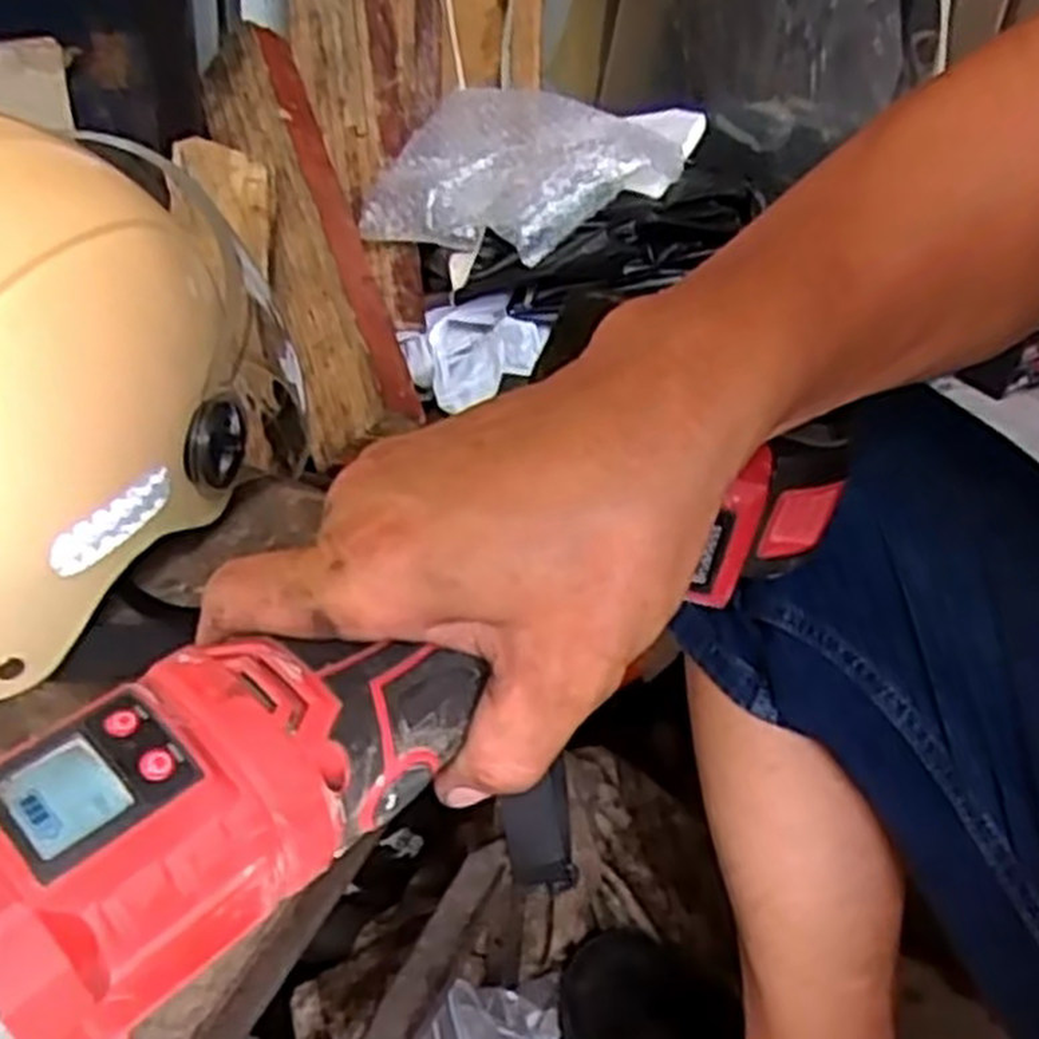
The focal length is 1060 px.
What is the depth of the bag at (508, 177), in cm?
105.7
